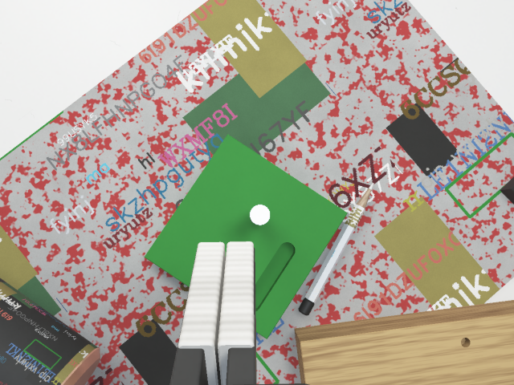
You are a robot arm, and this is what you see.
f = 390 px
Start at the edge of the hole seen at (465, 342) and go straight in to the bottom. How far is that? 0.6 cm
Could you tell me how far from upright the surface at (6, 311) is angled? 25 deg
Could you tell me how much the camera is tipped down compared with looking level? 85 deg
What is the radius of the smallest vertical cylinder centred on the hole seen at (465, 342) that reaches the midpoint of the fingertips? 15.2 cm
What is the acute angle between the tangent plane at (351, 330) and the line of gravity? 1 deg
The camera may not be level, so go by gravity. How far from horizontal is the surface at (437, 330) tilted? 0 deg
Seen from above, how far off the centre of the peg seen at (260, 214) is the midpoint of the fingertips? 2.4 cm
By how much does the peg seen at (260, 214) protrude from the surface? 5.0 cm
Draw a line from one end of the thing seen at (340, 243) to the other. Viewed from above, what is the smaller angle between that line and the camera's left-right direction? 61 deg
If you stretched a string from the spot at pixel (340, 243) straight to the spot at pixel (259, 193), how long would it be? 6.6 cm
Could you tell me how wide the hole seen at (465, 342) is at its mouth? 0.6 cm
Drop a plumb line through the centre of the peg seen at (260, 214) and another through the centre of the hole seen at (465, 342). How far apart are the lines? 14.9 cm
